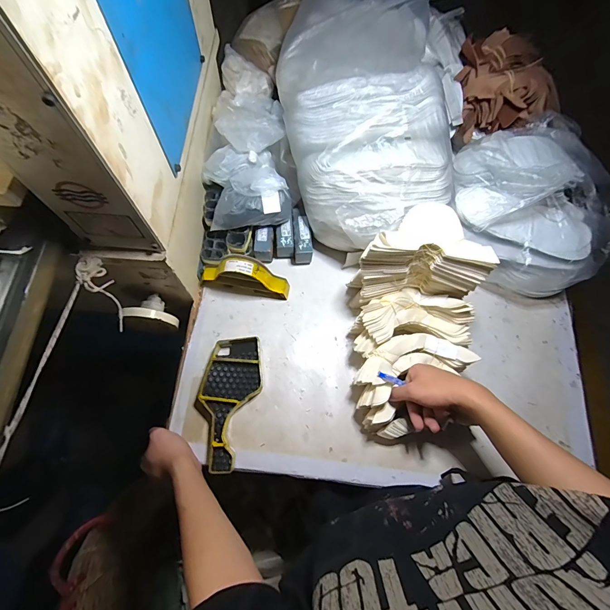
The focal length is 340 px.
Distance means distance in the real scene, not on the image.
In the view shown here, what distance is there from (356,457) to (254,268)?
1.178 ft

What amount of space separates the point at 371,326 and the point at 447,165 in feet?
0.957

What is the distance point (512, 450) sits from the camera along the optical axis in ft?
1.357

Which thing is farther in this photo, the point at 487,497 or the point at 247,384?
the point at 247,384

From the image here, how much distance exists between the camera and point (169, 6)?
1.402 feet

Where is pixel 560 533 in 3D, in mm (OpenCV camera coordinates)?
(199, 177, 265)

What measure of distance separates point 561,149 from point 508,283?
266 mm

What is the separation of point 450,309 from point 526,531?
0.324 m

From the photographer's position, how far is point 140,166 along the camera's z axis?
38.0 centimetres

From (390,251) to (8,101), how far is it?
0.412m

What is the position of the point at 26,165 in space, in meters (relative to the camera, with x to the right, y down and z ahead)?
(-0.261, -0.130, 0.319)

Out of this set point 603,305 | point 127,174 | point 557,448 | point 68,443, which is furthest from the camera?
point 603,305

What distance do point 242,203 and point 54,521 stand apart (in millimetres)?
1140

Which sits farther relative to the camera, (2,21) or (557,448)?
(557,448)

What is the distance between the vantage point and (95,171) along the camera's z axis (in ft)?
1.062

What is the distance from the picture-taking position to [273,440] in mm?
574

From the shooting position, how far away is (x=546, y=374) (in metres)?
0.631

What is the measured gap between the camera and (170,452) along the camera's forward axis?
52.8cm

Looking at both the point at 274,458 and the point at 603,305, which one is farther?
the point at 603,305

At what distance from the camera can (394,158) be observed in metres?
0.538

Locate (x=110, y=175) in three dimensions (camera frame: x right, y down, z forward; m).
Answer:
(-0.188, -0.125, 0.330)

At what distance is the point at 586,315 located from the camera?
1.669 metres

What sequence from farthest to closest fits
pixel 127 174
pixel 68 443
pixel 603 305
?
pixel 603 305
pixel 68 443
pixel 127 174
